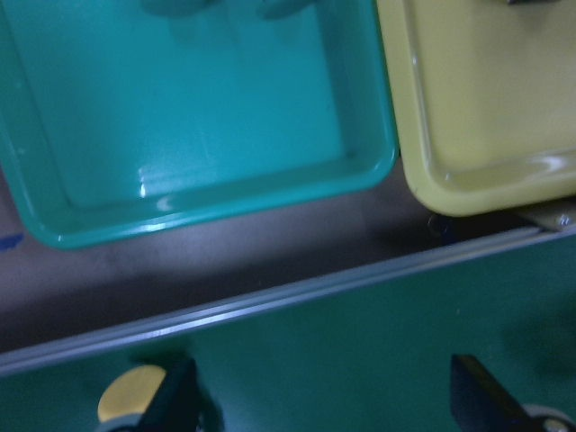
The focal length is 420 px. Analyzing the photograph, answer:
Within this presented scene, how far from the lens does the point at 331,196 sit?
269 mm

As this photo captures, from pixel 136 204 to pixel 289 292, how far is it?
0.128m

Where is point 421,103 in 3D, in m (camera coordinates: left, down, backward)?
(-0.080, -0.068, -0.253)

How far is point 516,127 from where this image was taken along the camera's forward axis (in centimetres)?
27.9

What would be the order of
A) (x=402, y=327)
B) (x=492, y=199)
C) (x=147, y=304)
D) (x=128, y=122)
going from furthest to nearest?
(x=147, y=304)
(x=128, y=122)
(x=492, y=199)
(x=402, y=327)

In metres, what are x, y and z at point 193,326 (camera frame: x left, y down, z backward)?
(0.055, 0.063, -0.241)

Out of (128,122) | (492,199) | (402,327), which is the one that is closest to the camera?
(402,327)

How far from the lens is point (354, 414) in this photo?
253mm

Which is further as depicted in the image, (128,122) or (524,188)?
(128,122)

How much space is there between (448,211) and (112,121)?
229mm

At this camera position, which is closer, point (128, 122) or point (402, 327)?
point (402, 327)

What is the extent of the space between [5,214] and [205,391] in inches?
7.65

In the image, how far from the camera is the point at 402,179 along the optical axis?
28.9 centimetres

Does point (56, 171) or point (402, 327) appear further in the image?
point (56, 171)

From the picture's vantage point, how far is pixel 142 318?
318 mm

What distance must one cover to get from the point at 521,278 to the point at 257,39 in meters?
0.214

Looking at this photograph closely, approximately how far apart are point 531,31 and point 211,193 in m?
0.233

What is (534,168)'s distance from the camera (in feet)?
0.887

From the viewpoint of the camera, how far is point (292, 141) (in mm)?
284

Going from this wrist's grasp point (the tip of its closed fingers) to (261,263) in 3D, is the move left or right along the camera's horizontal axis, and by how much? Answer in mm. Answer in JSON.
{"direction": "left", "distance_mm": 33}

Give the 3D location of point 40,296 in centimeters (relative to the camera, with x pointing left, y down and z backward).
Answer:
(18.8, 6.1, -31.6)

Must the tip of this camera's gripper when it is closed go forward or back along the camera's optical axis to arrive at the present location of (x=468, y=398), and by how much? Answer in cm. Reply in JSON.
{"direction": "back", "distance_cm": 3.0}

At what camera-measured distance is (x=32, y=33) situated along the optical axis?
0.271 metres

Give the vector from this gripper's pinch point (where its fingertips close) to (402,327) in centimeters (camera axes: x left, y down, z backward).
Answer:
(-5.3, 0.6, -8.0)

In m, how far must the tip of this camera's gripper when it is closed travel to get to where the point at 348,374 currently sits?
0.097

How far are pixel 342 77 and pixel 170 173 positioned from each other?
133mm

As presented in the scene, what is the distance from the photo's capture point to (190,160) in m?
0.288
